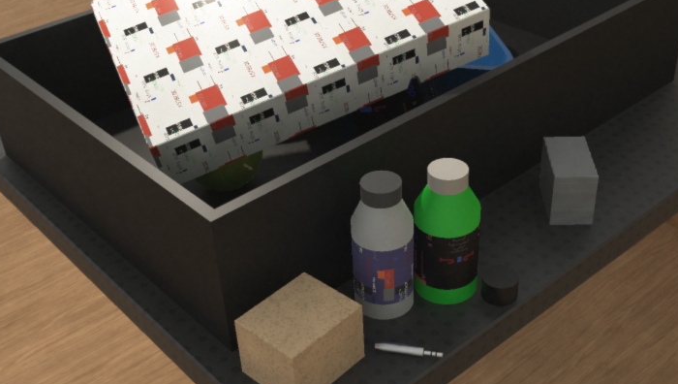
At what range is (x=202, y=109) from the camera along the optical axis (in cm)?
70.5

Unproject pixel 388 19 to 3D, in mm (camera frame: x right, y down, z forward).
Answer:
(42, -145, 739)

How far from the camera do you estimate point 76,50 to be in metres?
0.899

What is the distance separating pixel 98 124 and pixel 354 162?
0.396 meters

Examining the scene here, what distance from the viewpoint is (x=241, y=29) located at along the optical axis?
2.476 feet

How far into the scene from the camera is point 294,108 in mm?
723

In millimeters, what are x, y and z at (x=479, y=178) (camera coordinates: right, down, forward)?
(126, -12, 780)

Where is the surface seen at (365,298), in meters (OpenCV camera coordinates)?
(0.020, 0.081, 0.664)

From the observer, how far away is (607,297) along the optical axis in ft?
5.291

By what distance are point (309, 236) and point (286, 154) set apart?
0.229 meters

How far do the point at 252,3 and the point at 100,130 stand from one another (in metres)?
0.182

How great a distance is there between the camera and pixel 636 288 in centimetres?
162.8

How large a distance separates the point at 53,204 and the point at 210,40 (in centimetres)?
22.4

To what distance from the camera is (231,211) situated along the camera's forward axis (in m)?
0.590

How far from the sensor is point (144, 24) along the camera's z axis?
2.539ft

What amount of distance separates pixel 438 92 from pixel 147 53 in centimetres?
27.0

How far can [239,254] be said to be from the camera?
0.612 metres
